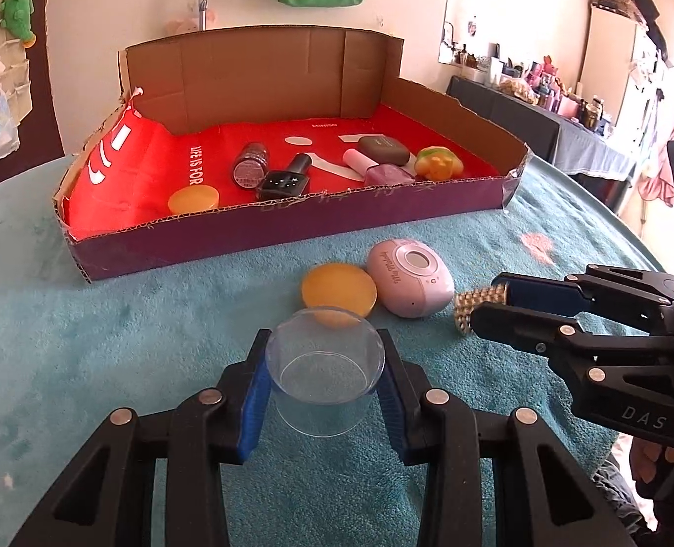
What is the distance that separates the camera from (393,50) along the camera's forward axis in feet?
1.092

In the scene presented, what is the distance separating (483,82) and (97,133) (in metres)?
1.568

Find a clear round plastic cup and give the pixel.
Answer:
(327, 370)

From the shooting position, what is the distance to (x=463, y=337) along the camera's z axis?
15.5 centimetres

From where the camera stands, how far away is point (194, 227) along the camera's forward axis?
0.489 feet

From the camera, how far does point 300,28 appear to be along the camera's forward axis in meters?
0.288

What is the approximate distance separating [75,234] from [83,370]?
0.075m

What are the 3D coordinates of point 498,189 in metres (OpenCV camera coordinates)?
(0.142, -0.071, 0.232)

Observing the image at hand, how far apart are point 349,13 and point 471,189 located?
1183 millimetres

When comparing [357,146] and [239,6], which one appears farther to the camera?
[239,6]

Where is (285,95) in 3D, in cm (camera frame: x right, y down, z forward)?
(-6.6, -23.4, 34.7)

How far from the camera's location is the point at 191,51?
257 millimetres

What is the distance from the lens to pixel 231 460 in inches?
2.50

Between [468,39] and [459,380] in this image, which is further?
[468,39]

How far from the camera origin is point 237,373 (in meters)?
0.089

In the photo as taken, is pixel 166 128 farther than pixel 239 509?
Yes

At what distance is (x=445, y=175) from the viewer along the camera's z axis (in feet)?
0.840

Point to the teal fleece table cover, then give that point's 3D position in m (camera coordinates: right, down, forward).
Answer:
[77,341], at (-0.142, 0.040, 0.120)

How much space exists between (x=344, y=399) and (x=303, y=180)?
0.552ft
